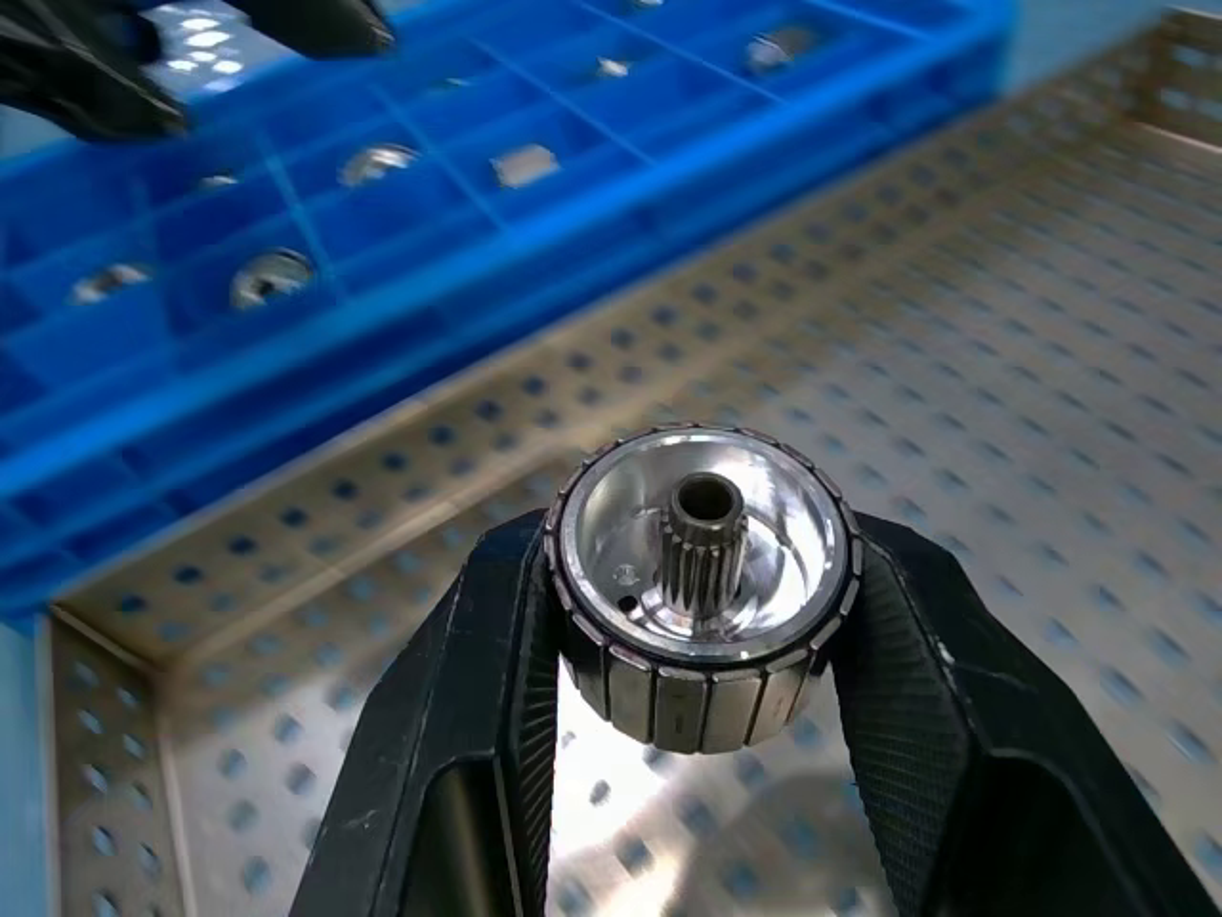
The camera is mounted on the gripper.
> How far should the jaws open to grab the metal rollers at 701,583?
Close to 3.2 cm.
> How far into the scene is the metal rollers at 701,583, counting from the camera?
That's 8.0 cm.
